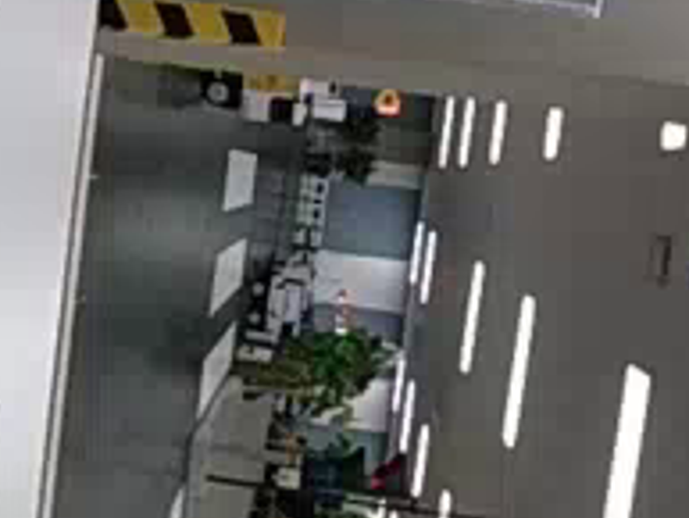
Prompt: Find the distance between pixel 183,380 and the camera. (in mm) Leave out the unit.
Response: 6056

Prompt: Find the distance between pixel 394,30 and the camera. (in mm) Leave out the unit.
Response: 2053

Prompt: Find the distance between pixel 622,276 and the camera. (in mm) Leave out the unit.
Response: 4623

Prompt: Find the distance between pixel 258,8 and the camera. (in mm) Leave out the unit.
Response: 2050

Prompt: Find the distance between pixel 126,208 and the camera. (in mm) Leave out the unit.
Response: 3961

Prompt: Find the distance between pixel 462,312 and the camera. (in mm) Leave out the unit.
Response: 9057

